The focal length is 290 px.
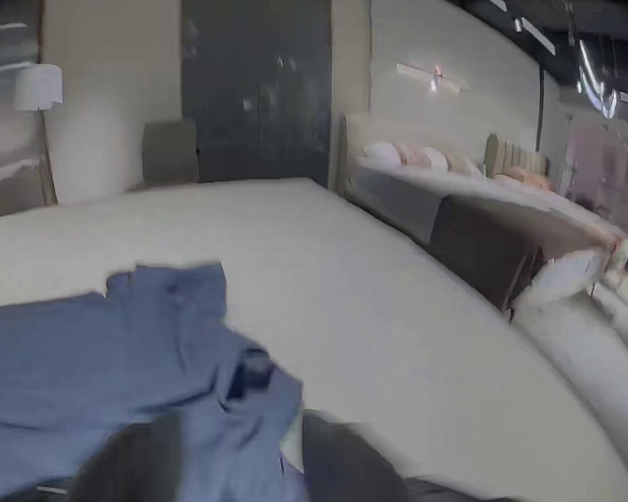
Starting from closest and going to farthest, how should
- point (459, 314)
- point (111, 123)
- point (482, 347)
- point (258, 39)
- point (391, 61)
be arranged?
point (482, 347), point (459, 314), point (111, 123), point (258, 39), point (391, 61)

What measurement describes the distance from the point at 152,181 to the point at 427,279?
5.662 ft

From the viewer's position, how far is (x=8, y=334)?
225 millimetres

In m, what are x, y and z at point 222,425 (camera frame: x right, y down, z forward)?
(-0.068, 0.139, 0.190)

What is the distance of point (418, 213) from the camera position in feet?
6.237

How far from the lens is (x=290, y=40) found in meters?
2.335

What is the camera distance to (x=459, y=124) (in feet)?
10.864

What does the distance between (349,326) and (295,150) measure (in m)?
2.693

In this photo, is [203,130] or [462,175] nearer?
[203,130]

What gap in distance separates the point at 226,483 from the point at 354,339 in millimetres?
234

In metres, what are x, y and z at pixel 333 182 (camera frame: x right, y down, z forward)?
(0.233, -0.748, 3.110)

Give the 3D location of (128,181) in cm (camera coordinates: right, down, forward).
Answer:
(-167.0, -70.5, 223.7)

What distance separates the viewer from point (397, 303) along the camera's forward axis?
43.8 centimetres

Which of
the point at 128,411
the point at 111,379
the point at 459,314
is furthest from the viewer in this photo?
the point at 459,314

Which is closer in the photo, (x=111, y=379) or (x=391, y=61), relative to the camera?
(x=111, y=379)

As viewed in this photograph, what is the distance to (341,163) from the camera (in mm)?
2945

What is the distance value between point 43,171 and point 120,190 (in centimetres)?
79.7

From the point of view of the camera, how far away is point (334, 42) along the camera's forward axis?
2477 millimetres

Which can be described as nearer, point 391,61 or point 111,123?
point 111,123

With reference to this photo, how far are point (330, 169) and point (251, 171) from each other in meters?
0.853

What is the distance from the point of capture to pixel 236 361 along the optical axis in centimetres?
26.2

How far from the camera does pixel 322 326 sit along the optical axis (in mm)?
367

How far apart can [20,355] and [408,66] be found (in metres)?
3.726
